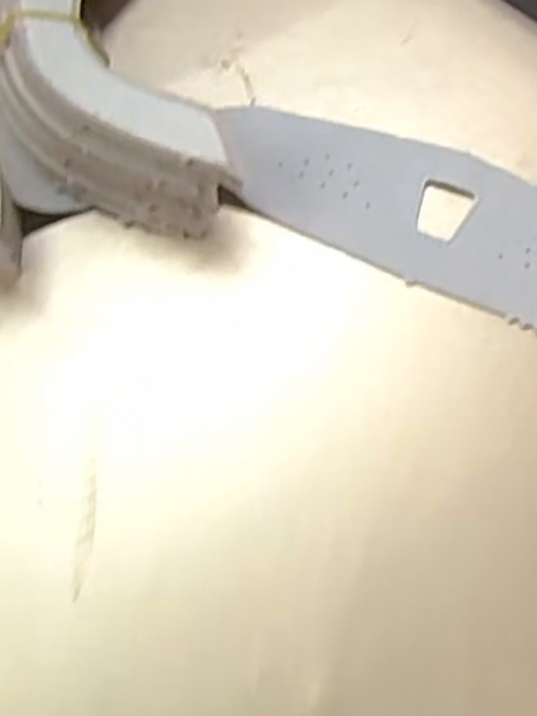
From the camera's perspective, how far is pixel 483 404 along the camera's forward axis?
0.283 meters

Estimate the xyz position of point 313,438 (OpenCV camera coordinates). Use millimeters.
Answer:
(14, 25, 282)

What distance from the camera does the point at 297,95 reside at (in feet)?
1.057

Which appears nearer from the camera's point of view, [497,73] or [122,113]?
[122,113]

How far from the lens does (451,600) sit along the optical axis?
0.863ft

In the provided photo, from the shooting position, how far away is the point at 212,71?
32.8 cm

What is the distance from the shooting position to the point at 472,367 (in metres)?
0.285

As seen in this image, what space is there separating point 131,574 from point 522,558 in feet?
0.378

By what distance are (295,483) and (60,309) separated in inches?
3.77

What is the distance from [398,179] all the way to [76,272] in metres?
0.119

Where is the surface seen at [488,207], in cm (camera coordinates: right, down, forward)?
(7.8, -5.3, 30.2)

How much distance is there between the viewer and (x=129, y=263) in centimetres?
29.5

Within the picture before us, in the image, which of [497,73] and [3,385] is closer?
[3,385]

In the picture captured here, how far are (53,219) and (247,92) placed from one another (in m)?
0.089

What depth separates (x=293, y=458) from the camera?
0.918 feet

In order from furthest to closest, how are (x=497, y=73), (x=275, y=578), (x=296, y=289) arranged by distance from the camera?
(x=497, y=73), (x=296, y=289), (x=275, y=578)

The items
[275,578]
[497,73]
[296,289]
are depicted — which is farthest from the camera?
[497,73]

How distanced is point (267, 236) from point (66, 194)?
0.239ft

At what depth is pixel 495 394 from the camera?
283 millimetres

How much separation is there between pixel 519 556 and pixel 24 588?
14.4 centimetres

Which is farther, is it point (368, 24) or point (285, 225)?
point (368, 24)

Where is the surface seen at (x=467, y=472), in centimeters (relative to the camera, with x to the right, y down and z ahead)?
(6.2, 3.5, 27.7)

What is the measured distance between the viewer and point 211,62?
331 millimetres
